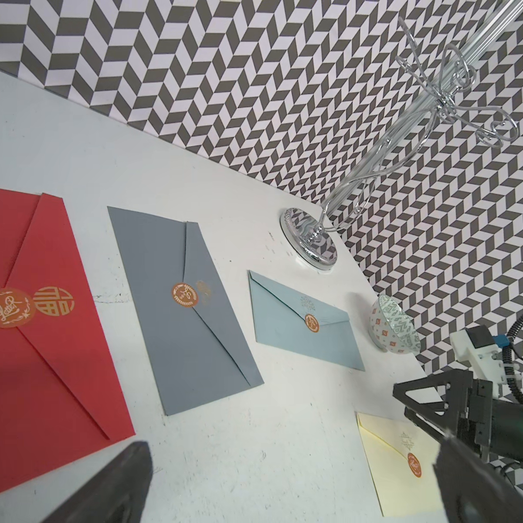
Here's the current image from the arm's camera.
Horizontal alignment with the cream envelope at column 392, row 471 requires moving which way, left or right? right
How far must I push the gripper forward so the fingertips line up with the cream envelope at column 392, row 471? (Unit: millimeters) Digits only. 176
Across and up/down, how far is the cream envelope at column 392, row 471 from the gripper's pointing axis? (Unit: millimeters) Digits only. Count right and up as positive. 147, -293
